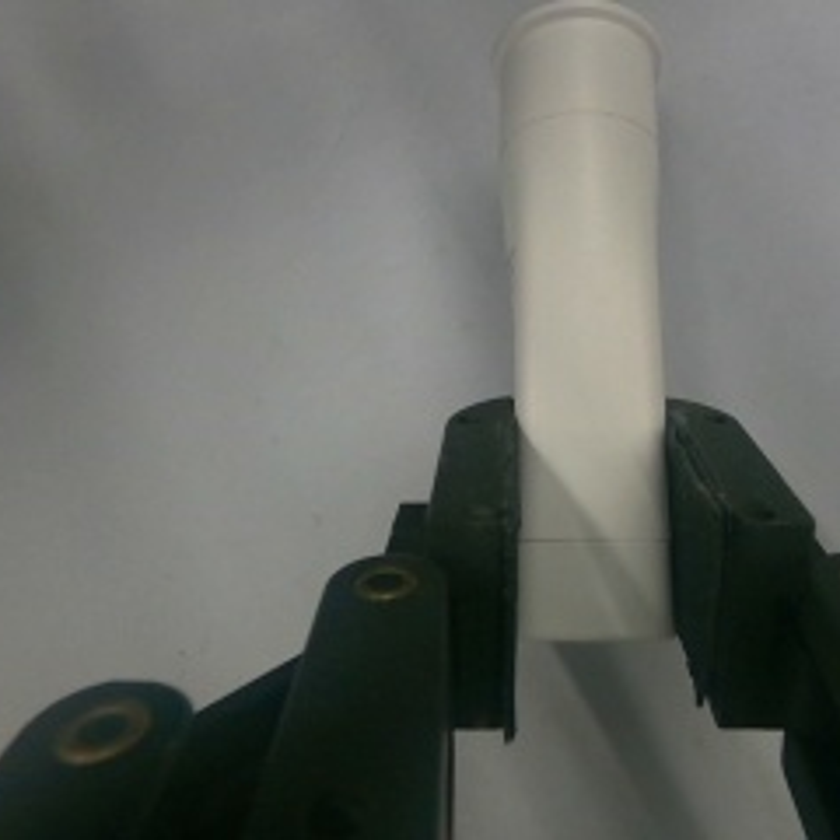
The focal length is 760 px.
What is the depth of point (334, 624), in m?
0.062
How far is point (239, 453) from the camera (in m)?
0.134
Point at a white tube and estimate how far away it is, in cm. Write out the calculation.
Location: (579, 50)
Edge pixels: (515, 322), (655, 318)
Span in the image = √((655 − 515)² + (322 − 318)²) = 140 px
Real span ≈ 1.6 cm
Depth = focal length × real span / span in the image = 760 × 1.6 / 140 = 8.7 cm
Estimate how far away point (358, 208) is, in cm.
15.0
